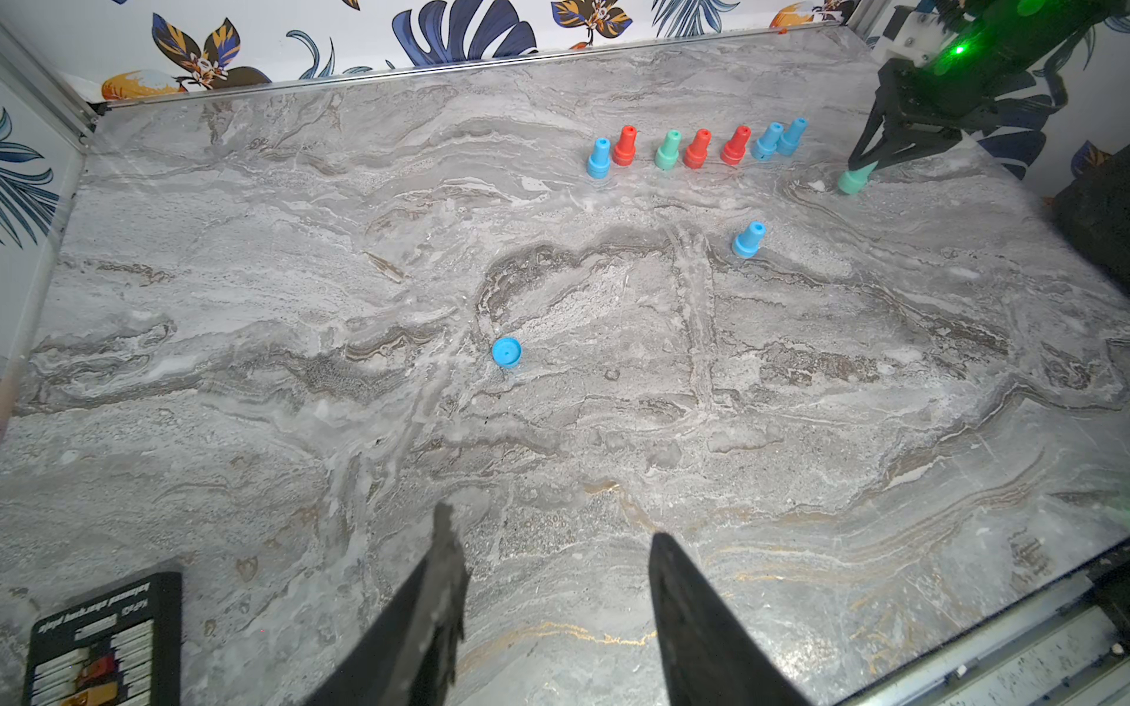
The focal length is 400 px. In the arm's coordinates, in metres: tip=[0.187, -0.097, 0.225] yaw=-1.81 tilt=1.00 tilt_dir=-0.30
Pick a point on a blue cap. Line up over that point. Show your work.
Blue cap: pixel (508, 349)
Going straight down, the gripper lands at: (529, 570)
Gap right in the image ≈ -0.025 m
Gap up in the image ≈ 0.162 m
Image right, in the arm's axes = (cos(yaw), sin(yaw)) = (cos(-1.81), sin(-1.81)) = (-0.237, -0.972)
Image up, in the arm's axes = (-sin(yaw), cos(yaw)) = (0.972, -0.237)
Move = gap right × image right + gap up × image up = -0.025 × (-0.237, -0.972) + 0.162 × (0.972, -0.237) = (0.163, -0.014) m
New position = tip + move = (0.187, -0.097) + (0.163, -0.014) = (0.350, -0.111) m
Length of the move = √(0.163² + (-0.014)²) = 0.164 m
Lined up before moving (within 0.02 m)? 0.164 ≥ 0.02, so no
